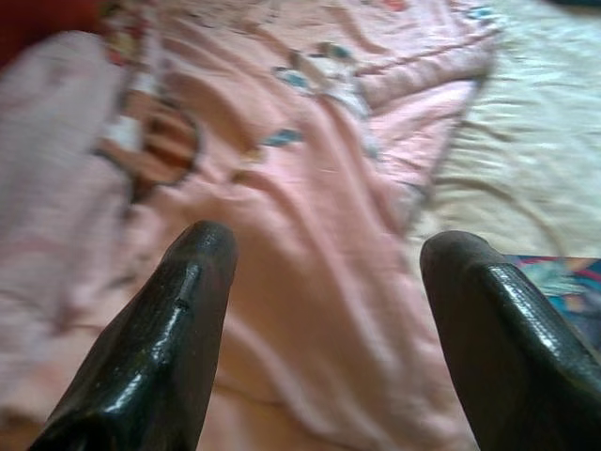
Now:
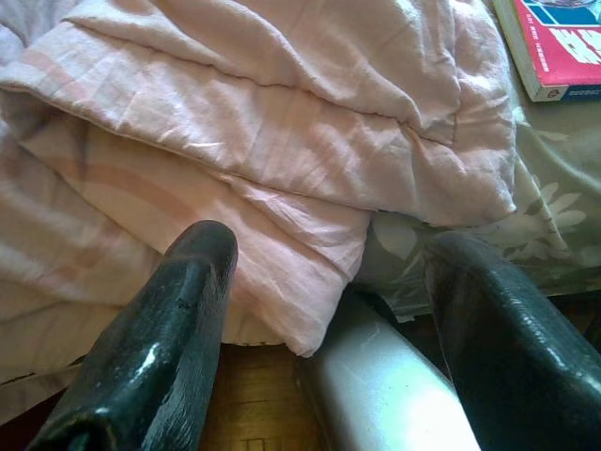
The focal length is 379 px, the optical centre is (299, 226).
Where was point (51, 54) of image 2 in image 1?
[61, 361]
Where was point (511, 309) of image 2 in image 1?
on the gripper
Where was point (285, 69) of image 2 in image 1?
[274, 396]
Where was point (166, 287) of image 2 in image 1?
on the gripper
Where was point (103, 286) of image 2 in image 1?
out of view
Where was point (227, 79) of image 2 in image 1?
[220, 396]
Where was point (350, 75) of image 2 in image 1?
[332, 410]
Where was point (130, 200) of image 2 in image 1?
out of view
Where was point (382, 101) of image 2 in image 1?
[358, 437]
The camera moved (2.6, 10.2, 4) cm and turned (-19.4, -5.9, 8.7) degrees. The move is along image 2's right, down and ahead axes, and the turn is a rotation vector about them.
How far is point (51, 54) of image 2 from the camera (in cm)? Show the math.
Same point in image 1: (61, 361)
Lens distortion: small
Corrected for the turn = (61, 361) rotated by (19.4, 5.9, -8.7) degrees = (137, 252)
Disparity in y = 252 - 54 = 198 px
Pixels from centre = 252 - 226 = 26 px
Depth = (focal length * move down - pixels from centre * move ahead) / disparity = (379 * 10.2 - 26 * 4) / 198 = (3865.8 - 104) / 198 = 3761.8 / 198 = 19.0 cm
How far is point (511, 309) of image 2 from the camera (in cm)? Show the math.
Same point in image 1: it moves with the camera, so can't triangulate
Depth ~ 6.3 cm
